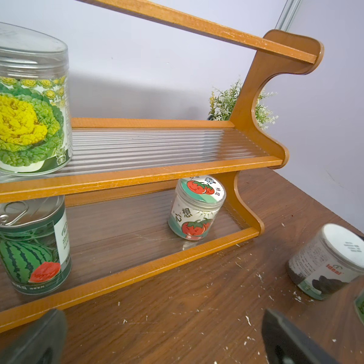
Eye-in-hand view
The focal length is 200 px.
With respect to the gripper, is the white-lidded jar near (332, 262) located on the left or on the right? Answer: Right
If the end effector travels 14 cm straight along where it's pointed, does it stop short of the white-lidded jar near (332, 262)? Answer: Yes
